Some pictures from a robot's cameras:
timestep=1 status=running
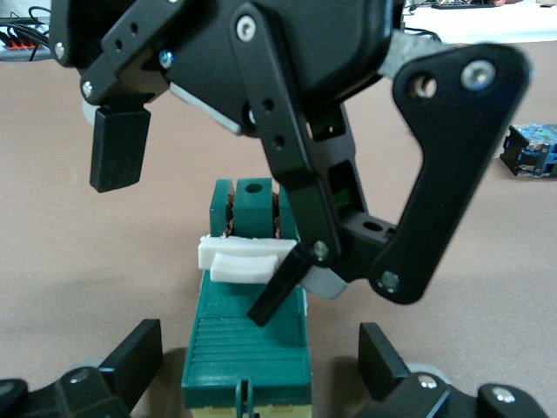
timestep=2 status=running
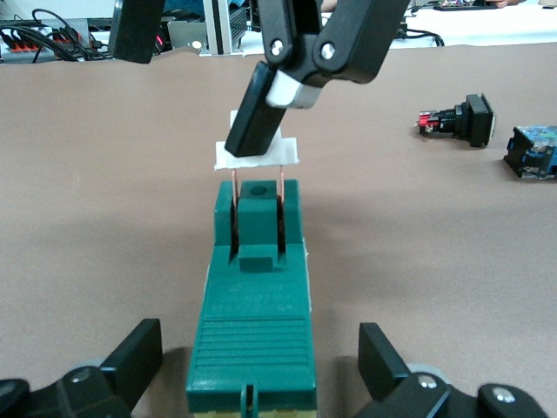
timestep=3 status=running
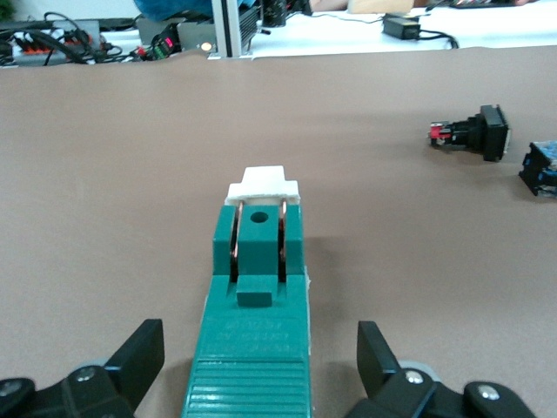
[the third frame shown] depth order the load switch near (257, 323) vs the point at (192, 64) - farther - the point at (192, 64)
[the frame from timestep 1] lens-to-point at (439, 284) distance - 180 mm
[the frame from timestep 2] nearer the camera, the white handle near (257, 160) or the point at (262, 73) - the point at (262, 73)
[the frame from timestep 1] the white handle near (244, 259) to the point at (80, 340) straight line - 95 mm
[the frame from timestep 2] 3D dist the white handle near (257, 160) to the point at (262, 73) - 40 mm
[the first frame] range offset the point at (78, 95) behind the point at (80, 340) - 296 mm
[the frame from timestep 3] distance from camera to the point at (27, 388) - 97 mm
